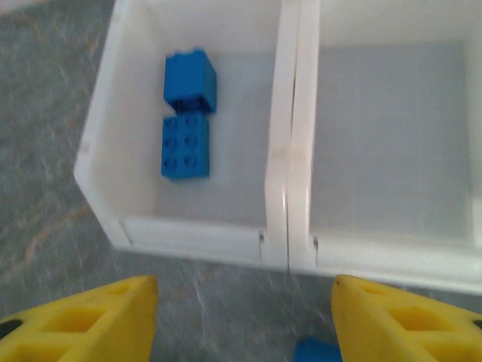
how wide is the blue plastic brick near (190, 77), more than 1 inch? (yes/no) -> Yes.
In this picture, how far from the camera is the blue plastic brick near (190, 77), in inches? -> Looks like 8.6 inches.
